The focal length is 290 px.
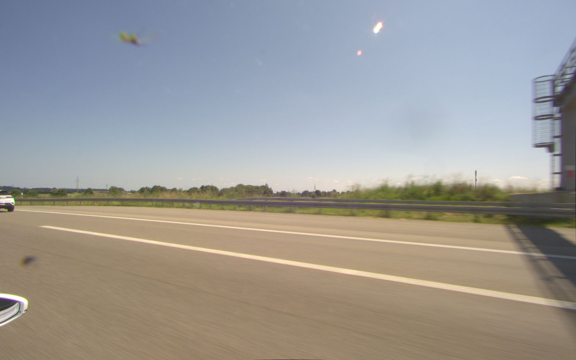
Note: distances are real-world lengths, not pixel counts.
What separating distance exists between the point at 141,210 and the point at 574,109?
2532cm

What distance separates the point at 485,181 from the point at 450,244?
1079 centimetres

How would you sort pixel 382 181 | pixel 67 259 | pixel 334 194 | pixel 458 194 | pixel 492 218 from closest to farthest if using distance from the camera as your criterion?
pixel 67 259
pixel 492 218
pixel 458 194
pixel 382 181
pixel 334 194

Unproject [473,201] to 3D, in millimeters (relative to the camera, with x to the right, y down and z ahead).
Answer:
(10057, 810, 16003)

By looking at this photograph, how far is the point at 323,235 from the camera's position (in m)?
9.53

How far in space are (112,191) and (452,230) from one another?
141ft

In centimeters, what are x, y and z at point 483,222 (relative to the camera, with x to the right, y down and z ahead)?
(886, 160, 1340)

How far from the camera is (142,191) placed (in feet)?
120

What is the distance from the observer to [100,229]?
11.2 meters

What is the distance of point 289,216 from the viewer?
53.0ft

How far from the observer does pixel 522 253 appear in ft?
22.9

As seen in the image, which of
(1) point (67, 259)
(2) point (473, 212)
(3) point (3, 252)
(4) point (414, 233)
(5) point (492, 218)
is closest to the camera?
(1) point (67, 259)

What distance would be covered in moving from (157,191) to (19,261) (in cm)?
3155

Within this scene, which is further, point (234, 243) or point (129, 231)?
point (129, 231)

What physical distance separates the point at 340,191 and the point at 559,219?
11.8 meters

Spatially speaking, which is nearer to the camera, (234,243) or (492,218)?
(234,243)

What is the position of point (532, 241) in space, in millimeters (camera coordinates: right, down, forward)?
(7203, 1576, 8707)

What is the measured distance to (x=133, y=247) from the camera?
7.52m

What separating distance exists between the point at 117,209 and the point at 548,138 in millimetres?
26833

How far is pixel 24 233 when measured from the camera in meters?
9.95

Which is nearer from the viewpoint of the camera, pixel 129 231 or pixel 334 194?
pixel 129 231

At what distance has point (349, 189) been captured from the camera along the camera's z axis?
22.0 metres

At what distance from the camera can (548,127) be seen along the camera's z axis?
14.2 m
